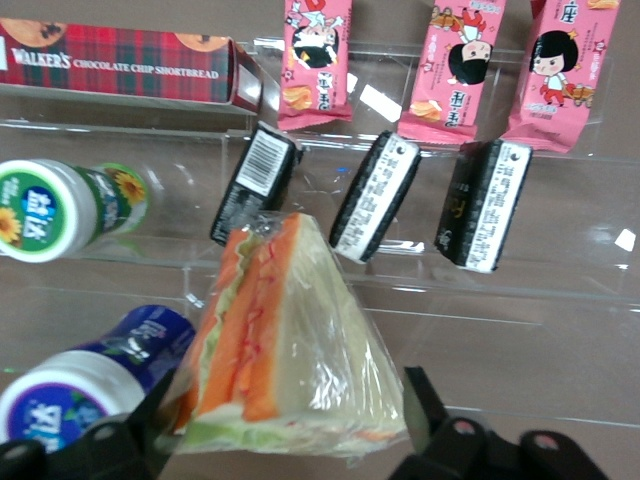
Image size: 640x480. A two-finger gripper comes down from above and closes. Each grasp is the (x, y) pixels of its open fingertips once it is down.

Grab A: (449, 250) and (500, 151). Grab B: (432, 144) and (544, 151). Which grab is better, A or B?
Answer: B

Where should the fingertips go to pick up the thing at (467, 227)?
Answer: [[466, 274], [497, 132]]

